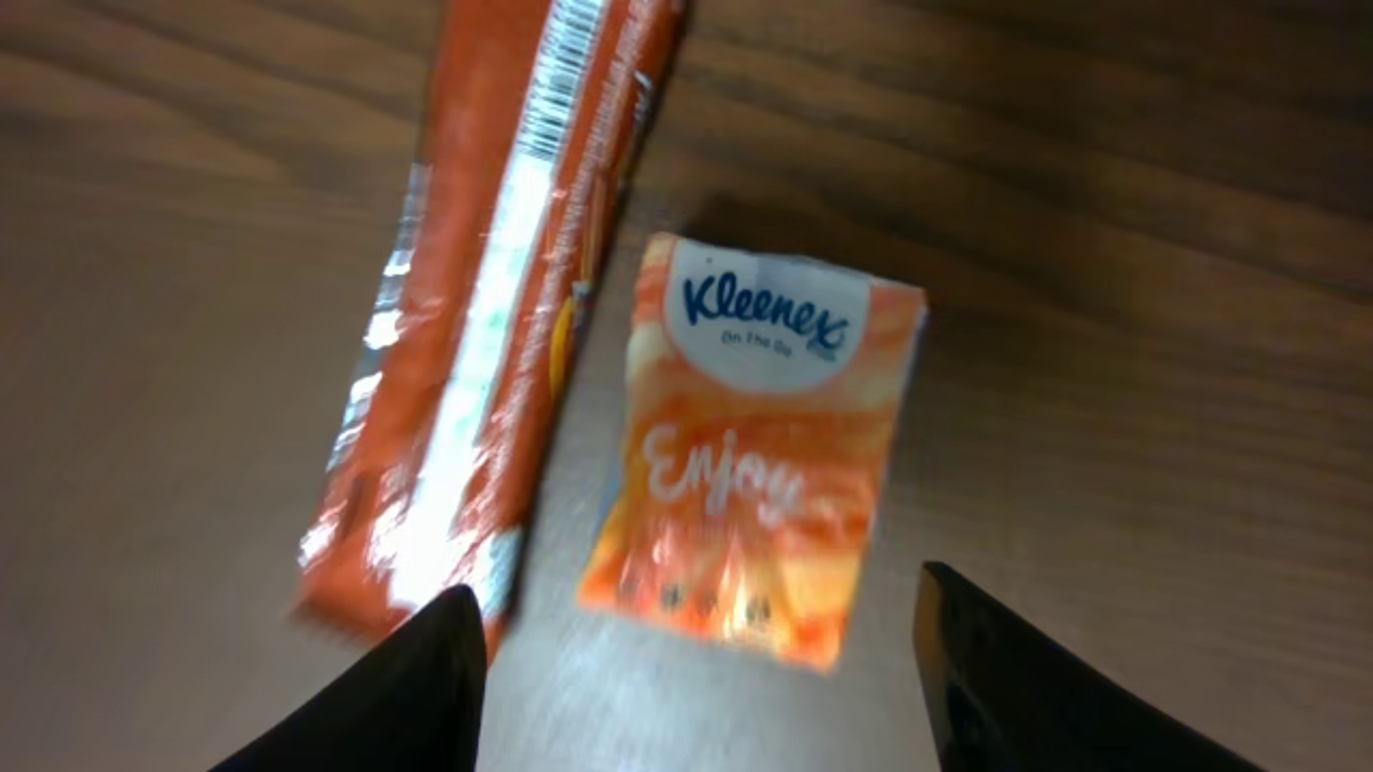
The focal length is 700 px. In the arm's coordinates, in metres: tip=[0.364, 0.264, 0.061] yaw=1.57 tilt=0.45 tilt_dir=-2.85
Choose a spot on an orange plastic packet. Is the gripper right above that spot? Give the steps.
Orange plastic packet: pixel (775, 335)
Where the gripper would land: (705, 570)
Error right in the image ≈ 0.013 m
Error up in the image ≈ 0.044 m
Image right, in the arm's axes = (cos(yaw), sin(yaw)) = (cos(1.57), sin(1.57)) = (0.001, 1.000)
Image up, in the arm's axes = (-sin(yaw), cos(yaw)) = (-1.000, 0.001)
Move = error right × image right + error up × image up = 0.013 × (0.001, 1.000) + 0.044 × (-1.000, 0.001) = (-0.044, 0.013) m
Goal = tip + move = (0.364, 0.264) + (-0.044, 0.013) = (0.320, 0.277) m
Length of the move = √((-0.044)² + 0.013²) = 0.046 m
Lined up (within 0.02 m)? 0.046 ≥ 0.02, so no
